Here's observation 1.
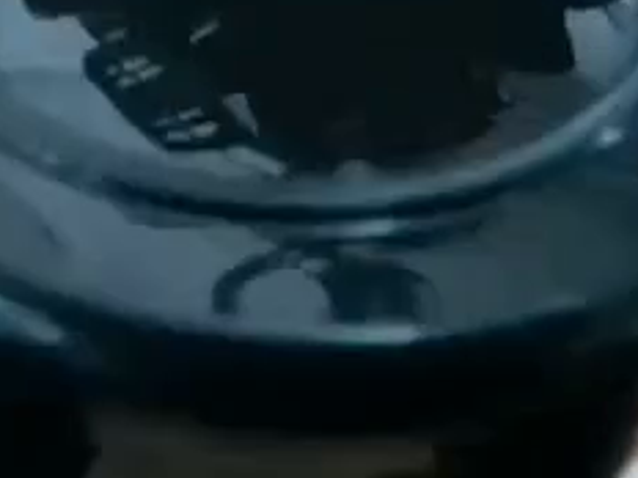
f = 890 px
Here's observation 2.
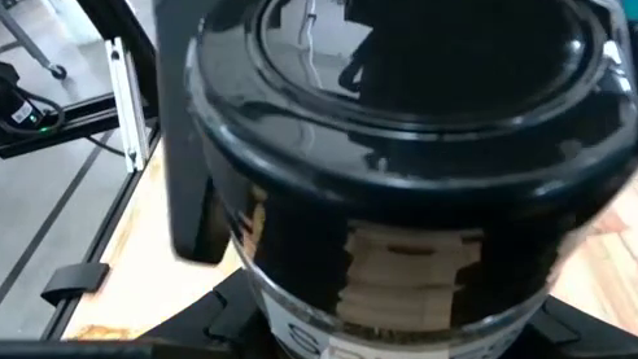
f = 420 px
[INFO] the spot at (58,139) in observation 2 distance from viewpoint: 59 cm.
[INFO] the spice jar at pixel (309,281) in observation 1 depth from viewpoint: 5 cm.
